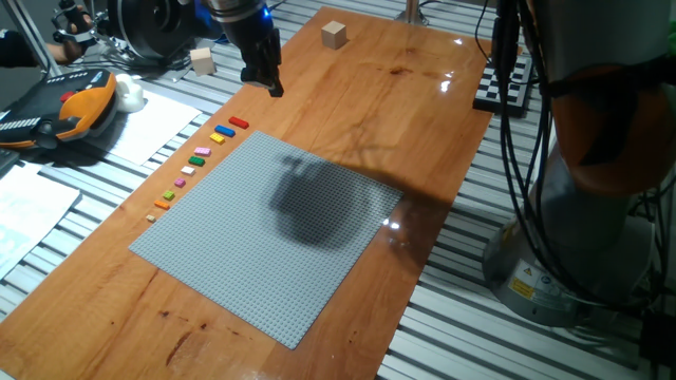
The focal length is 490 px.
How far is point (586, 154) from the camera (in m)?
0.500
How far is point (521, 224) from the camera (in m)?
0.717
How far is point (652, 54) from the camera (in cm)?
44.7
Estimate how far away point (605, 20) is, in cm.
44.7
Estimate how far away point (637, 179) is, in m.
0.488
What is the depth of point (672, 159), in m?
0.479
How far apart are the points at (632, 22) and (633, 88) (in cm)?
5.9
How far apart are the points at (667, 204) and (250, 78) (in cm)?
56.1
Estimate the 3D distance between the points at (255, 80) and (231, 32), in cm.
7.8
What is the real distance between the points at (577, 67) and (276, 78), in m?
0.489
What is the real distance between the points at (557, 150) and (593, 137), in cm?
4.7
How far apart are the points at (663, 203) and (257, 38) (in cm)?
55.7
